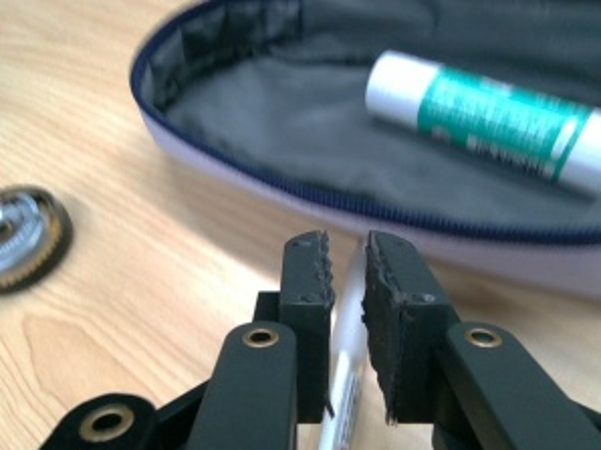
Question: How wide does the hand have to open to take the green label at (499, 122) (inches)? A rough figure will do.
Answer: 1 in

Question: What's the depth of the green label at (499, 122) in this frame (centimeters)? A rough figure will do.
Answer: 16 cm

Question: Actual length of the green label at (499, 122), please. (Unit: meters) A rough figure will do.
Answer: 0.05 m

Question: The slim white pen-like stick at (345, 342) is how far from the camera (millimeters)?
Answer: 138 mm

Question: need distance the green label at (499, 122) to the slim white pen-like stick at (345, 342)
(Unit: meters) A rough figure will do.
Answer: 0.10 m

